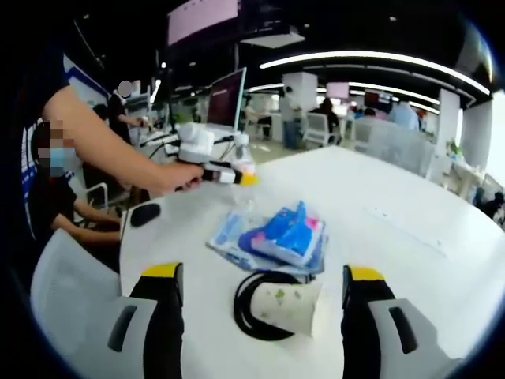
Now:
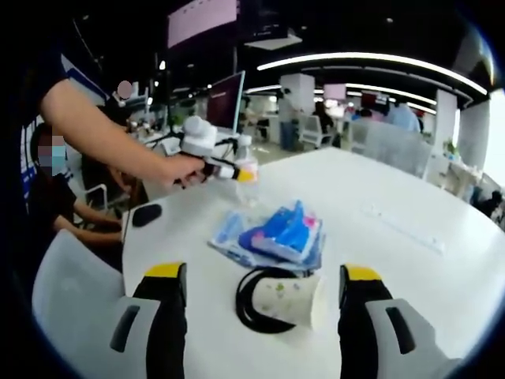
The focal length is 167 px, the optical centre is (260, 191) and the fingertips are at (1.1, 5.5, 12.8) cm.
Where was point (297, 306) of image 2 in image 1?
[298, 315]
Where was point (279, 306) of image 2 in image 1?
[279, 314]
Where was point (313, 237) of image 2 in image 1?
[316, 239]
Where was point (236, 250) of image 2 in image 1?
[235, 252]
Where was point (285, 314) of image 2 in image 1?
[285, 322]
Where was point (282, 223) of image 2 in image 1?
[283, 224]
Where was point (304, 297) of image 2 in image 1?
[305, 306]
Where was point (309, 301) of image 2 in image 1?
[311, 310]
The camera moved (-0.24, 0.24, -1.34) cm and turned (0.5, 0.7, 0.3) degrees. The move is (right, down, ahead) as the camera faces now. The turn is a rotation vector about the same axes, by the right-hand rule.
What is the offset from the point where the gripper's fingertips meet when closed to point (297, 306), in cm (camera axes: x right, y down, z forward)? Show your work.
Same point in image 1: (298, 315)
Lens distortion: too large to triangulate
Depth ≈ 14.0 cm
Right of the camera ≈ 3.9 cm
Down from the camera ≈ 11.9 cm
From the fingertips = (right, down, depth) - fingertips = (3.9, 11.9, 14.0) - (1.1, 5.5, 12.8) = (2.8, 6.4, 1.2) cm
Between the fingers? no
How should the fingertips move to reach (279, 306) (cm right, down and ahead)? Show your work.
Same point in image 1: (279, 314)
Lens distortion: too large to triangulate
Depth ≈ 15.3 cm
Right of the camera ≈ 2.2 cm
Down from the camera ≈ 12.8 cm
From the fingertips = (right, down, depth) - fingertips = (2.2, 12.8, 15.3) - (1.1, 5.5, 12.8) = (1.1, 7.3, 2.5) cm
Between the fingers? no
